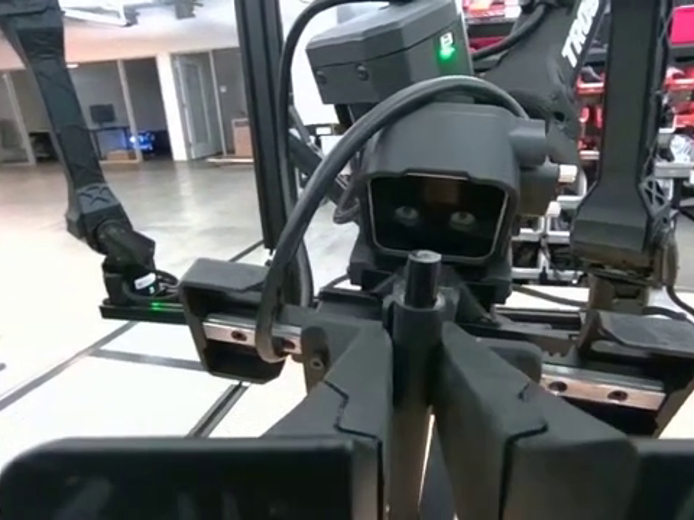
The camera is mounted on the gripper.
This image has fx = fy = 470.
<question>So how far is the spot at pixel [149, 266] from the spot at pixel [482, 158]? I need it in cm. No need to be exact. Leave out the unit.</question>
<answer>57</answer>
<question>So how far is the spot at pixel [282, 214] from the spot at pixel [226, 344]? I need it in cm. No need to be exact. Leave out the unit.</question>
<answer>33</answer>
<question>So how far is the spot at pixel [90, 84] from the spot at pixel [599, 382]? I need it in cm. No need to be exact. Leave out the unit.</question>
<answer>585</answer>
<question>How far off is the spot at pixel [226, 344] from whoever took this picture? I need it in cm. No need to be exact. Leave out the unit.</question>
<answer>20</answer>
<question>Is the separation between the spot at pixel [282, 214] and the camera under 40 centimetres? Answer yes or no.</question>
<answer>no</answer>
